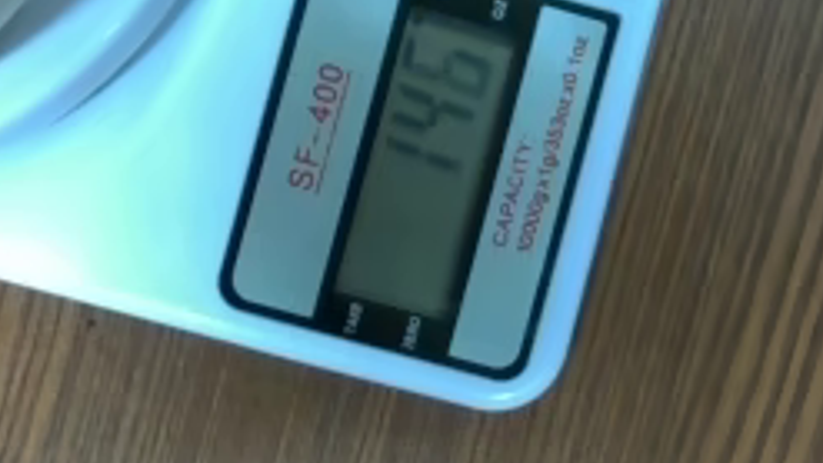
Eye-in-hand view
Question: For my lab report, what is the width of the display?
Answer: approximately 20 mm

